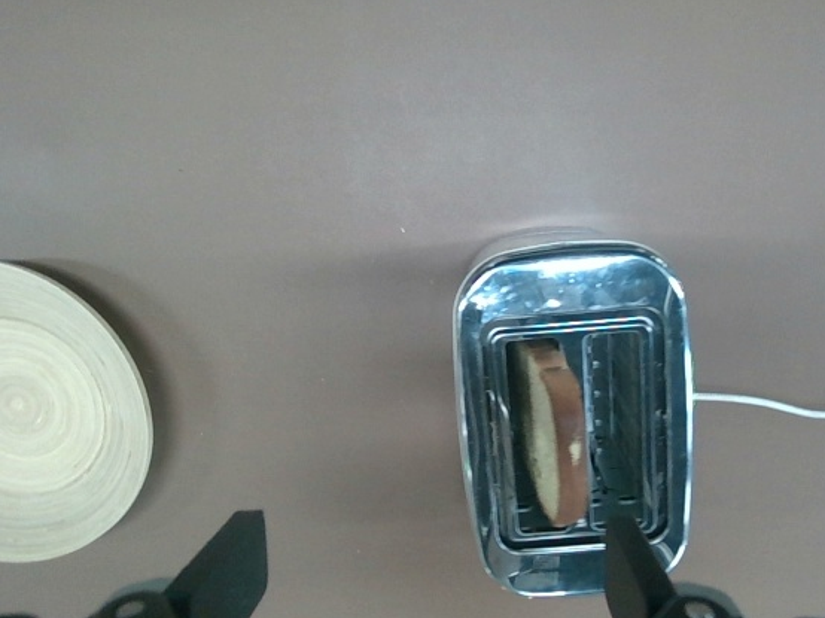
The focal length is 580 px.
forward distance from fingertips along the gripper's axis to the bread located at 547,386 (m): 0.175
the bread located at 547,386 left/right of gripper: right
